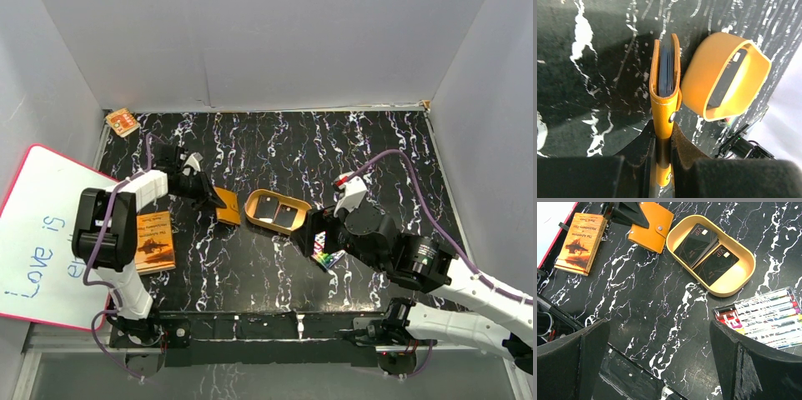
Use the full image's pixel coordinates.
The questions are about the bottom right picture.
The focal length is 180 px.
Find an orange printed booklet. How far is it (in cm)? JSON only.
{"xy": [580, 243], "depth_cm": 49.7}
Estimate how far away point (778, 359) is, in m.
0.062
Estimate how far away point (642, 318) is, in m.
0.414
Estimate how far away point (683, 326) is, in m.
0.381
